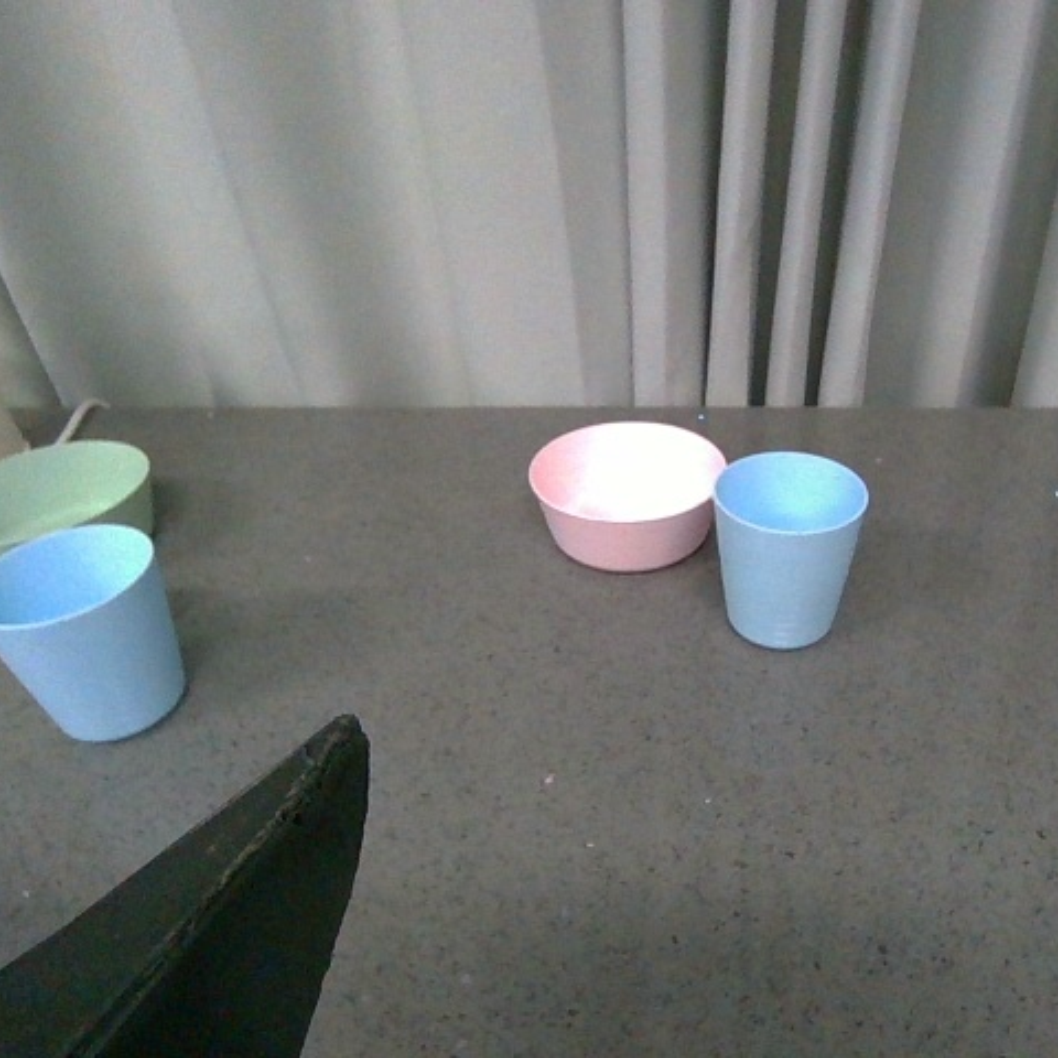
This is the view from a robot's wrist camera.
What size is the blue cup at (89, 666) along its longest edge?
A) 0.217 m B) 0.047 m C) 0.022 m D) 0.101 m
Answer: D
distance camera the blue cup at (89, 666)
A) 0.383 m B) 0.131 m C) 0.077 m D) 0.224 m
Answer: A
